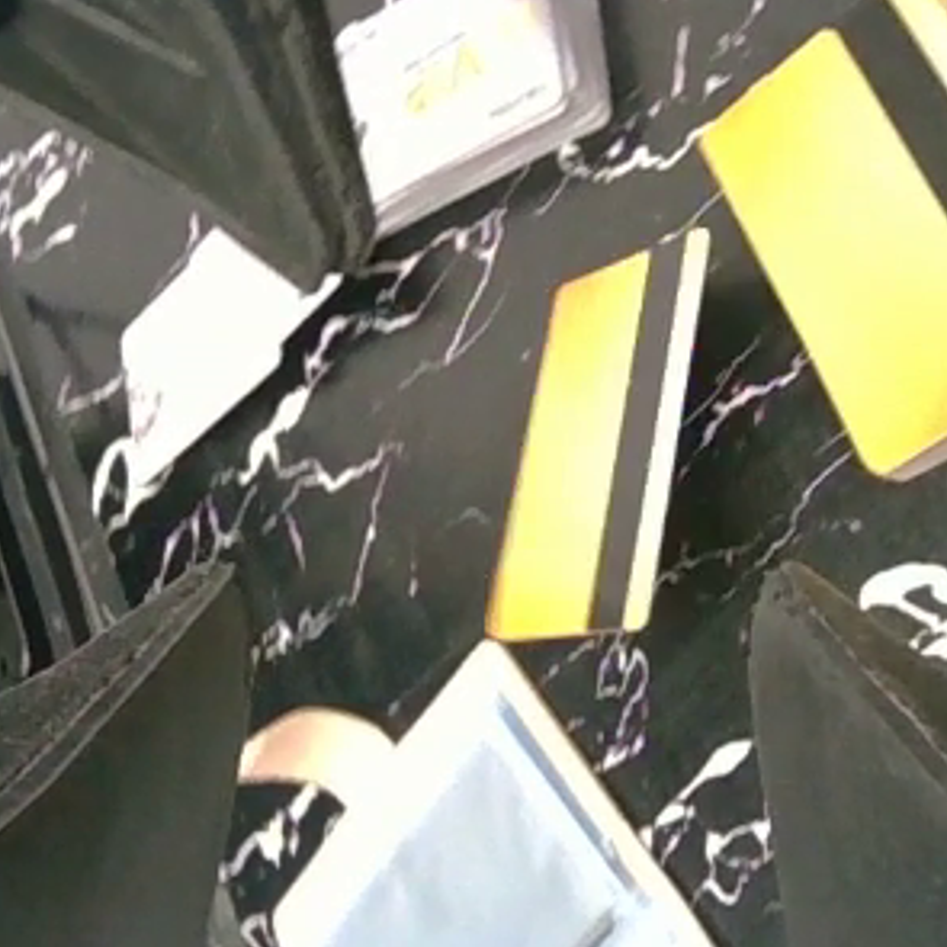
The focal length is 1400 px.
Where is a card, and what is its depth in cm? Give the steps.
Pixel: (592, 492)
Opposite edges: (564, 635), (632, 259)
Apparent size = sqrt((632 - 564)^2 + (635 - 259)^2) = 382 px
Actual size ≈ 8.8 cm
Distance = focal length * actual size / apparent size = 1400 * 8.8 / 382 = 32.3 cm
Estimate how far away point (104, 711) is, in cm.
9.9
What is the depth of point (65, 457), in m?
0.47
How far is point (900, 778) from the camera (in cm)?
8.9
